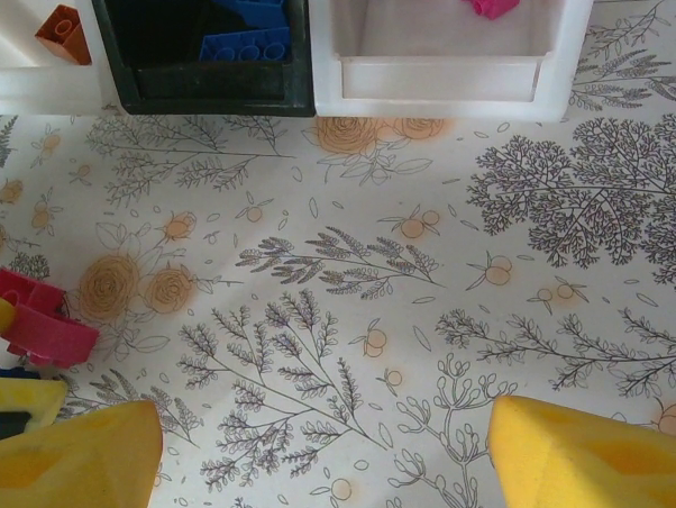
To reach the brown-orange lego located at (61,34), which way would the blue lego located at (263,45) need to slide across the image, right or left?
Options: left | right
left

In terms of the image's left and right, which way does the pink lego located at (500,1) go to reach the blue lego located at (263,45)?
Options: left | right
left

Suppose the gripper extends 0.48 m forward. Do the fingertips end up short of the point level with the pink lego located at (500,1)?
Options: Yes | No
No

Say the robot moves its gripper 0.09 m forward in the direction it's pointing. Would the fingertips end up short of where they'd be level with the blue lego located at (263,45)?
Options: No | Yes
Yes

